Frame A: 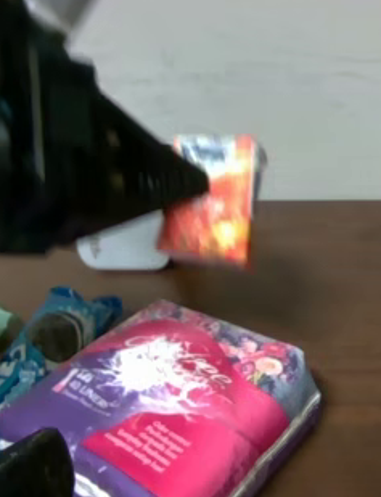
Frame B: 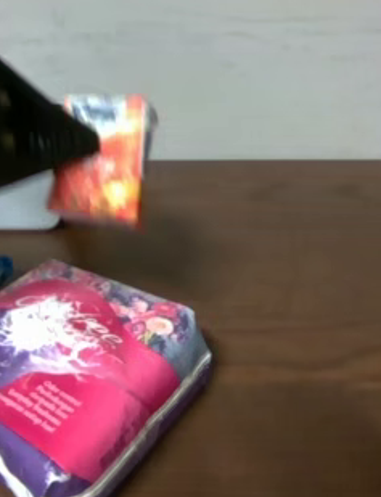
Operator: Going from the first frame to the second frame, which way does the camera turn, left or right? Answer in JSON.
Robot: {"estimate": "right"}
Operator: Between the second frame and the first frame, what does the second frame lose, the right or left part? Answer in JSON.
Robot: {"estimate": "left"}
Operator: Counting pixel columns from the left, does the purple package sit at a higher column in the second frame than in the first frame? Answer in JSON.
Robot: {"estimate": "no"}
